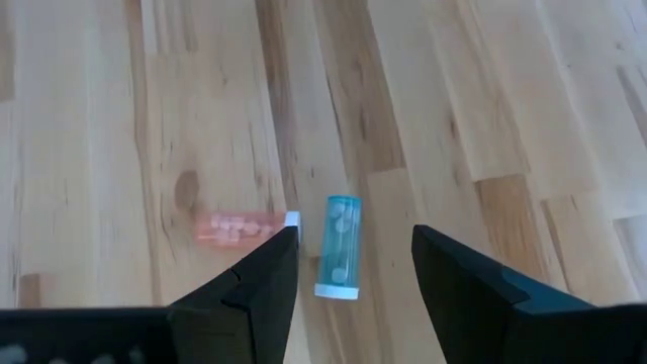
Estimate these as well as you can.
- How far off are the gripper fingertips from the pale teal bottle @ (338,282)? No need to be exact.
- 0.09 metres.
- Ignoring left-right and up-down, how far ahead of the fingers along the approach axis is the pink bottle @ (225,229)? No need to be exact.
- 0.10 metres.
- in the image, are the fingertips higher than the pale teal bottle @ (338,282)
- Yes.
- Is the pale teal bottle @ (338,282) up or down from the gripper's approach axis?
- Down.
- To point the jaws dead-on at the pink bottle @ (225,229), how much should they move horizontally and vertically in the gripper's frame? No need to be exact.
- Left: 0.08 metres; down: 0.05 metres.
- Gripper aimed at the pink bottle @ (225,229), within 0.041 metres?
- No.
